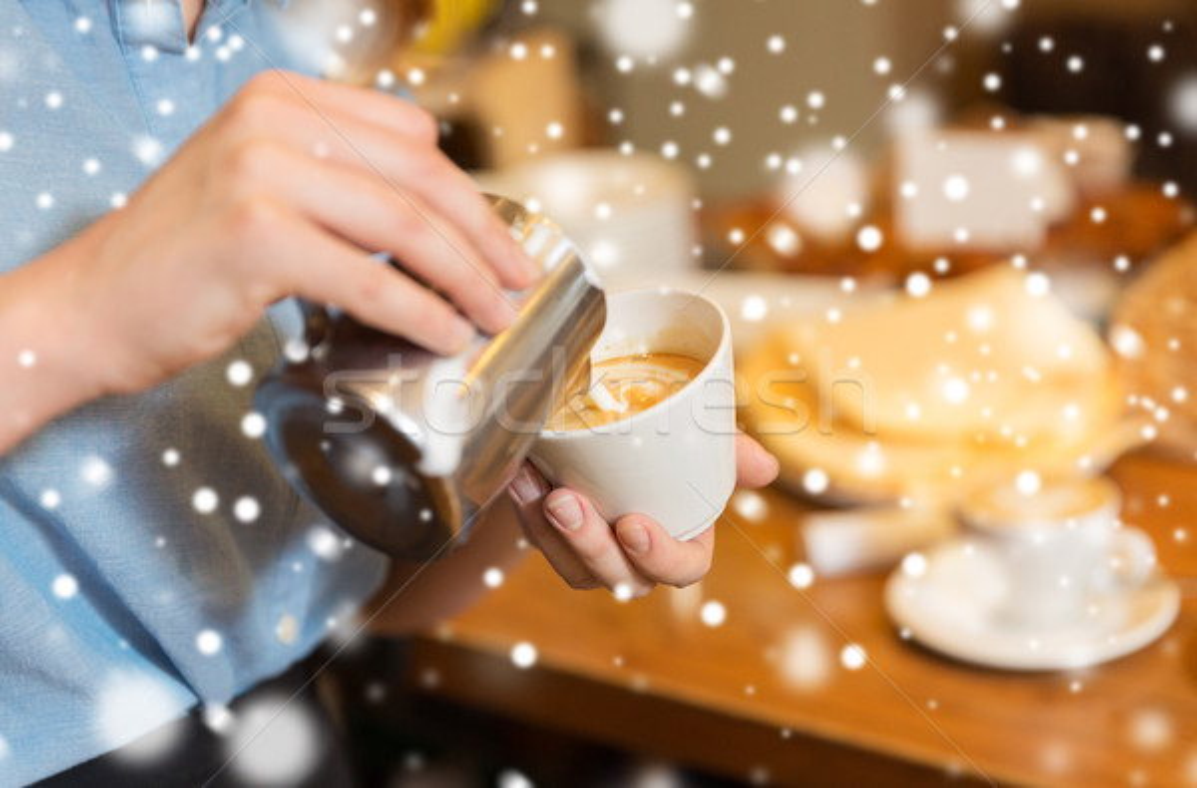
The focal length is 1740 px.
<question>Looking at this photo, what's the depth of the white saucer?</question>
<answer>About 804 millimeters</answer>
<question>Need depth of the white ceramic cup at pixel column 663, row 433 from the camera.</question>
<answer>About 631 millimeters</answer>
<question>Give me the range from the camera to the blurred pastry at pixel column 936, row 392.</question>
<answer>About 957 millimeters</answer>
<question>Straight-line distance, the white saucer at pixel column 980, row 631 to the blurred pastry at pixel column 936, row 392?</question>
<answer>About 189 millimeters</answer>
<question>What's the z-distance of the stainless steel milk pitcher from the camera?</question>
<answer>About 546 millimeters</answer>
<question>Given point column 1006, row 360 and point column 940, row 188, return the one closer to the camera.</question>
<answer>Point column 1006, row 360</answer>
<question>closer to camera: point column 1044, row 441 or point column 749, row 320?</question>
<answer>Point column 1044, row 441</answer>
